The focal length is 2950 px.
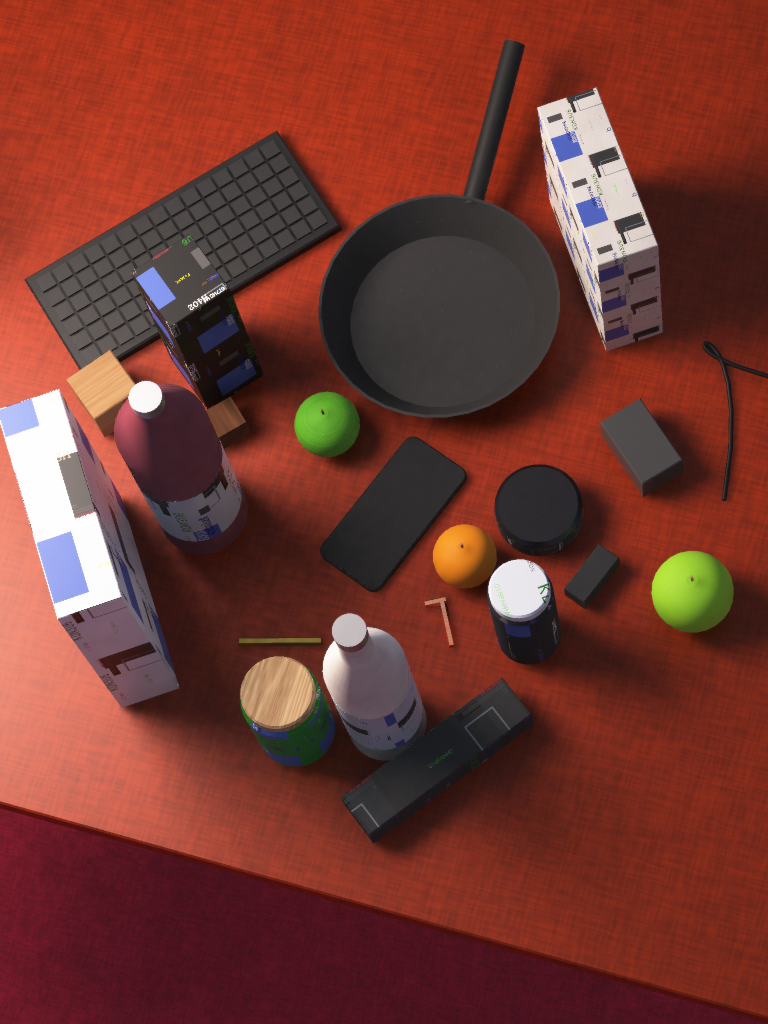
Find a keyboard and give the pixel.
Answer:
(225, 218)

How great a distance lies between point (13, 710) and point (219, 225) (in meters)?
0.538

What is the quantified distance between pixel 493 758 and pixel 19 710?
46.5cm

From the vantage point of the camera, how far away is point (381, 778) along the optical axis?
2767 mm

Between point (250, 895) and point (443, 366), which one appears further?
point (250, 895)

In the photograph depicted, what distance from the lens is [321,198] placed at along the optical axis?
118.13 inches

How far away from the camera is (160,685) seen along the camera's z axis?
2.832m

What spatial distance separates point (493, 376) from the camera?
292.5cm

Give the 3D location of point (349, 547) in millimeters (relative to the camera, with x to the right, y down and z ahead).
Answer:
(-34, 35, 2877)

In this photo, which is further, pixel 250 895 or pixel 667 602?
pixel 250 895

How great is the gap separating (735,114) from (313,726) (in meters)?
0.782

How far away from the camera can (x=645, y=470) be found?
2838 millimetres

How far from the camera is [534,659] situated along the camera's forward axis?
2.806 meters

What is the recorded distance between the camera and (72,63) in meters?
3.099

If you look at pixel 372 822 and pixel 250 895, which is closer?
pixel 372 822

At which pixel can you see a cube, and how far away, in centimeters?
(102, 390), 291.3 centimeters

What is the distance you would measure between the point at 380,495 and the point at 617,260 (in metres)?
0.348

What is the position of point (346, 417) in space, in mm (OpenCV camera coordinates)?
(-37, -92, 2876)

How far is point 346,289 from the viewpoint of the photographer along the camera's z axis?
295.9 cm
